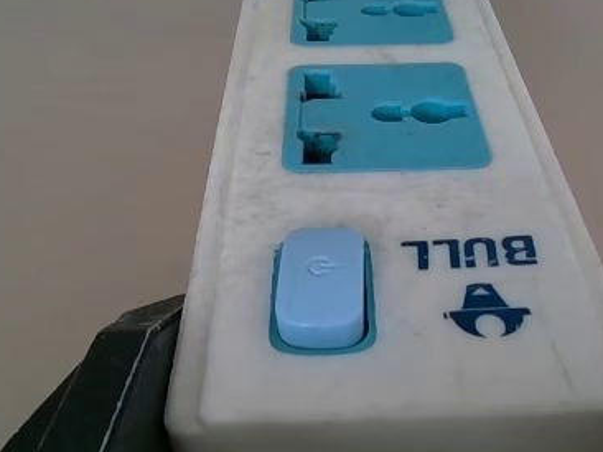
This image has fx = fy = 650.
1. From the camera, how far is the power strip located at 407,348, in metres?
The camera is 0.073 metres from the power strip located at 407,348.
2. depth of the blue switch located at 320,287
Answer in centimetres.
Maybe 7.5 centimetres.
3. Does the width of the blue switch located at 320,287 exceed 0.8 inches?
no
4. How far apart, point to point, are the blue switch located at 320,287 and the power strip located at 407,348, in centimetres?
My estimate is 1.2 centimetres.
